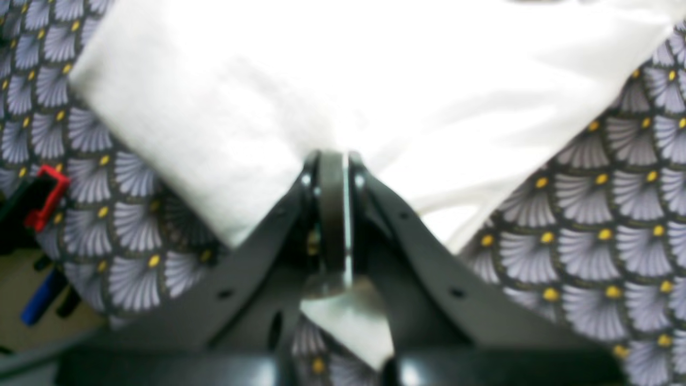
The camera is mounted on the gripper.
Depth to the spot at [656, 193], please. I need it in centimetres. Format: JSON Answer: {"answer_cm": 13.8}
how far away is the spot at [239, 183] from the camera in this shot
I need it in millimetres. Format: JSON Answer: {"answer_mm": 135}
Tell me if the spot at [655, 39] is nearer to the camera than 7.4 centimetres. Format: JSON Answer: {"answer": false}
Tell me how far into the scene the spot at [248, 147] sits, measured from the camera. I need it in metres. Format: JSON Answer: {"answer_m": 0.136}
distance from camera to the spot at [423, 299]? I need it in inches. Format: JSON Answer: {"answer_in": 2.4}
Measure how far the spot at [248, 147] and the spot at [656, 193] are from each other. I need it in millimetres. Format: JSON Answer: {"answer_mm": 195}
